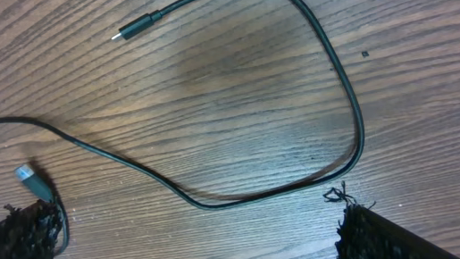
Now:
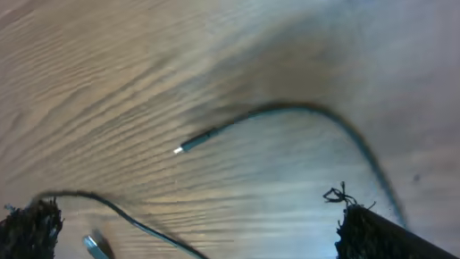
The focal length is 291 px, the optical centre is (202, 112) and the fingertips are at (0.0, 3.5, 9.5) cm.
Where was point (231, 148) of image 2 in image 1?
[179, 40]
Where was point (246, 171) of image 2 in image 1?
[197, 65]
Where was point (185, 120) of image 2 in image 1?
[125, 12]
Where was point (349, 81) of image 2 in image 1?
out of view
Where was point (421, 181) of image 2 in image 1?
[368, 58]
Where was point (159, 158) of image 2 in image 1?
[98, 63]
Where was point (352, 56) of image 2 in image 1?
out of view
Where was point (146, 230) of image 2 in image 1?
[92, 150]
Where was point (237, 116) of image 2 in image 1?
[183, 1]
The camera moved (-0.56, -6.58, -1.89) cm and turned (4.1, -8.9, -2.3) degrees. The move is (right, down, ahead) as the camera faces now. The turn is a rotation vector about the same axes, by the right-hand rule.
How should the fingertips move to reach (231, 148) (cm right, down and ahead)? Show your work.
Match in image 1: (179, 40)
Lens distortion: small
Without the rotation = (179, 40) rotated by (-4.1, 8.9, 2.3) degrees = (227, 62)
Parallax in y = 62 − 148 = -86 px
Pixels from centre = 62 − 112 = -50 px
Depth = (focal length × move down − pixels from centre × move ahead) / parallax = (291 × (-6.58) − (-50) × (-1.89)) / (-86) = (-1914.78 − 94.5) / (-86) = -2009.28 / (-86) = 23.4 cm
Right of the camera = (x − centre x) × depth / focal length = (231 − 202) × 23.4 / 291 = 2.3 cm
Down from the camera = (y − centre y) × depth / focal length = (148 − 112) × 23.4 / 291 = 2.9 cm
From the fingertips = (right, down, depth) − fingertips = (2.3, 2.9, 23.4) − (0.0, 3.5, 9.5) = (2.3, -0.6, 13.9) cm
Between the fingers? no
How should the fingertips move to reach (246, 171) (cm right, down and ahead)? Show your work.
Match in image 1: (197, 65)
Lens distortion: small
Without the rotation = (197, 65) rotated by (-4.1, 8.9, 2.3) degrees = (244, 87)
Parallax in y = 87 − 171 = -84 px
Pixels from centre = 87 − 112 = -25 px
Depth = (focal length × move down − pixels from centre × move ahead) / parallax = (291 × (-6.58) − (-25) × (-1.89)) / (-84) = (-1914.78 − 47.25) / (-84) = -1962.03 / (-84) = 23.4 cm
Right of the camera = (x − centre x) × depth / focal length = (246 − 202) × 23.4 / 291 = 3.5 cm
Down from the camera = (y − centre y) × depth / focal length = (171 − 112) × 23.4 / 291 = 4.7 cm
From the fingertips = (right, down, depth) − fingertips = (3.5, 4.7, 23.4) − (0.0, 3.5, 9.5) = (3.5, 1.2, 13.9) cm
Between the fingers? no
